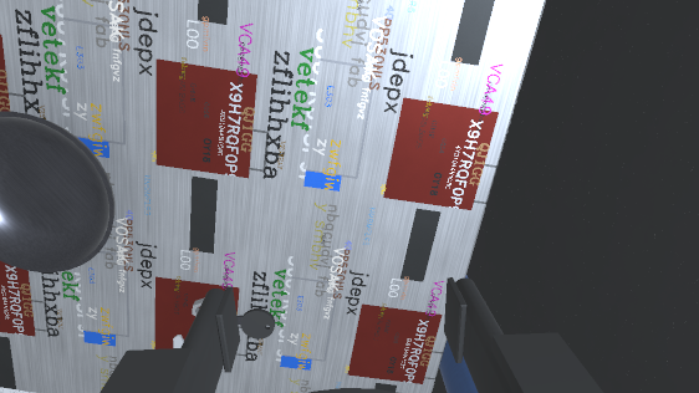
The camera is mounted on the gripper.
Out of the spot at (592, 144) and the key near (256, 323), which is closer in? The closer one is the key near (256, 323).
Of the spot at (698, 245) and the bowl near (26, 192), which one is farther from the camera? Farther: the spot at (698, 245)
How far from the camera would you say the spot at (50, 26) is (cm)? It's 25.8 cm away.
